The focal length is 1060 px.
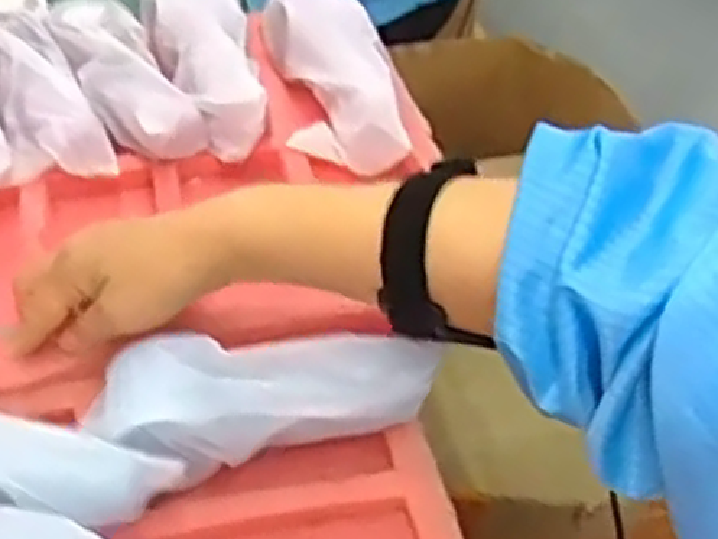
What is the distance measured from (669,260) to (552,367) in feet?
0.215

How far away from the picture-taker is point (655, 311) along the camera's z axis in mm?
385

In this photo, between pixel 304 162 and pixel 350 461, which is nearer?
pixel 350 461

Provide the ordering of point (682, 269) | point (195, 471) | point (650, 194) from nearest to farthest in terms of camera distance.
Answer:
point (682, 269)
point (650, 194)
point (195, 471)

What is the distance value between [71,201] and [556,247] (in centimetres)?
36.2

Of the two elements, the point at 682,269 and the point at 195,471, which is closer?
the point at 682,269

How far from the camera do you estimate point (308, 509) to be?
0.513 meters

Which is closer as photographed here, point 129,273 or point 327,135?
point 129,273

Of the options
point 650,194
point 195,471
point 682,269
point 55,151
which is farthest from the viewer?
point 55,151

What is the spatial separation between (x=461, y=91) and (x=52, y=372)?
31.25 inches

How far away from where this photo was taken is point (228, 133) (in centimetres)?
66.6

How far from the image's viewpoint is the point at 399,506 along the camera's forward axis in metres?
0.519

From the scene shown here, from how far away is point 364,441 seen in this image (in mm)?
542

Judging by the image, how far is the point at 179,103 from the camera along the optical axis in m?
0.673

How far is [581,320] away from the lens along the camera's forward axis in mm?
408

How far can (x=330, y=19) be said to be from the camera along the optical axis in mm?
749

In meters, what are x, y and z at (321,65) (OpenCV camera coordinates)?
(-0.025, -0.134, 0.702)

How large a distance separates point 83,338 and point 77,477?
0.096 metres

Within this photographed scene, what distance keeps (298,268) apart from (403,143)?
0.184m

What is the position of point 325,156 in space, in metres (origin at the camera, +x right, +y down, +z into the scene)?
(-0.022, -0.073, 0.693)

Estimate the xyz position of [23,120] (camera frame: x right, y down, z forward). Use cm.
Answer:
(-21.5, -9.6, 67.2)

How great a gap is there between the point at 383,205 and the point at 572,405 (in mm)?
123

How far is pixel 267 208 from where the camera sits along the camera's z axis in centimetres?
50.2
